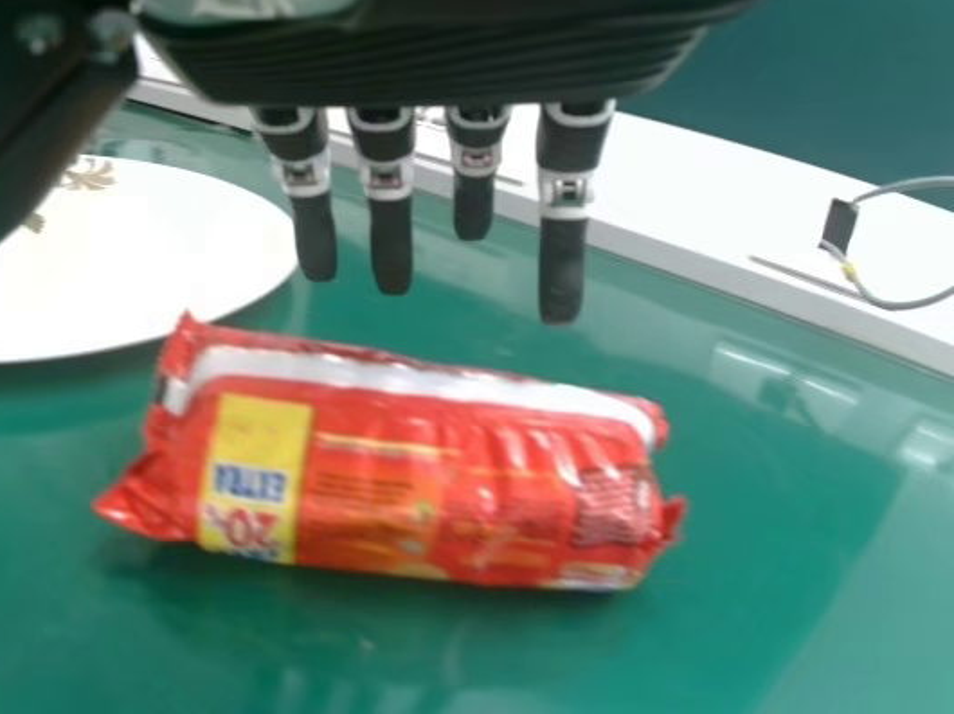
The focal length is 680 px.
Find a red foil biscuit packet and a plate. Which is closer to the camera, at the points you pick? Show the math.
Red foil biscuit packet: at (299, 452), depth ≈ 15.1 cm
Plate: at (132, 245), depth ≈ 35.2 cm
Comparison: 15.1 < 35.2
Answer: red foil biscuit packet
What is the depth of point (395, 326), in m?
0.315
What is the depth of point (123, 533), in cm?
16.7
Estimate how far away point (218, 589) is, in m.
0.157
